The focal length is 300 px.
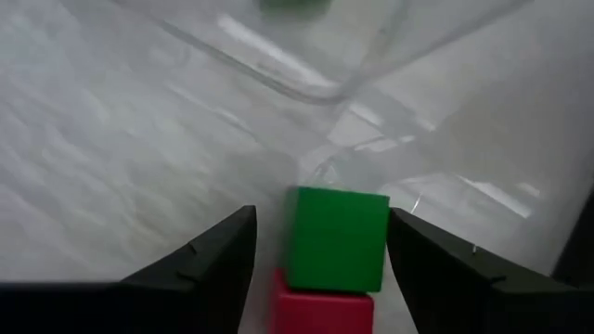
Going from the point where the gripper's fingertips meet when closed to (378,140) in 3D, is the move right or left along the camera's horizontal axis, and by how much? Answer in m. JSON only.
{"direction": "right", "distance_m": 0.023}

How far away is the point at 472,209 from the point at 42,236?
6.60 inches

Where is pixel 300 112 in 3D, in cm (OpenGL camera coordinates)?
(0.1, 2.2, -12.0)

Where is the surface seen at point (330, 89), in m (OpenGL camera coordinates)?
(0.014, 0.032, -0.122)

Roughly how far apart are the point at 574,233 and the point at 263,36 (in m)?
0.155

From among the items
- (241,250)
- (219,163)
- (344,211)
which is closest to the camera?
(241,250)

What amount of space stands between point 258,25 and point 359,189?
0.253 ft

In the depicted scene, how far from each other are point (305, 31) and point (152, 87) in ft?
0.211

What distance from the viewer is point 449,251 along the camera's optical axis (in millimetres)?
68

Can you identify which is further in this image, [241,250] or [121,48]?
[121,48]

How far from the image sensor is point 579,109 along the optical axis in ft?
0.436

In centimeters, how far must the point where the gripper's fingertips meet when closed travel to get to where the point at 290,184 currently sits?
2.0

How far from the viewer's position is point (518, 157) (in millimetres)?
129

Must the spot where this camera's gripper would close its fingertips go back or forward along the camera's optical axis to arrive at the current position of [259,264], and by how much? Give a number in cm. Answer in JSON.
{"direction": "back", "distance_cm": 3.1}

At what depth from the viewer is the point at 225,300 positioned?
0.181ft

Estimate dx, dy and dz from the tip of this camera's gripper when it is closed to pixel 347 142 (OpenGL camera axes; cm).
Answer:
(1.0, 2.9, -1.2)

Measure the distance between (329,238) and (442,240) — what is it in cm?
3.3

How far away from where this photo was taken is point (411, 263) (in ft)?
0.263

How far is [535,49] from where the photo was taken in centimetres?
13.2

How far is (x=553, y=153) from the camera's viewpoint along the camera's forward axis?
13.0 cm

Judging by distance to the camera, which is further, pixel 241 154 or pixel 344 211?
pixel 241 154

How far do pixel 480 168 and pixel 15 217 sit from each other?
182 mm

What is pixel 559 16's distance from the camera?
134 mm

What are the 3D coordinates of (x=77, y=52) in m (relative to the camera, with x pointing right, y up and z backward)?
(-0.083, 0.044, -0.113)

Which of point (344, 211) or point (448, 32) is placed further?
point (448, 32)

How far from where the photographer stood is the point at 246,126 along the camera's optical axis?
11.8 centimetres

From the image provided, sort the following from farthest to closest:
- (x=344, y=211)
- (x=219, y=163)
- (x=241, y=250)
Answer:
1. (x=219, y=163)
2. (x=344, y=211)
3. (x=241, y=250)
